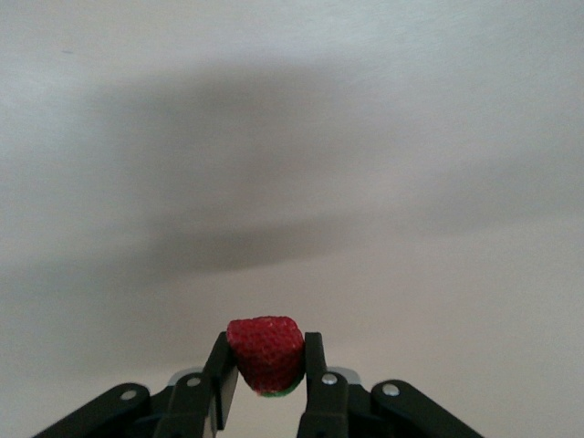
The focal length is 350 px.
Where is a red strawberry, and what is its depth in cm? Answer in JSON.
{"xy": [266, 344], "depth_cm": 14.4}
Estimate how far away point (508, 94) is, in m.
0.228
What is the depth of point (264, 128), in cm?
24.1
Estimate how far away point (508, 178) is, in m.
0.252
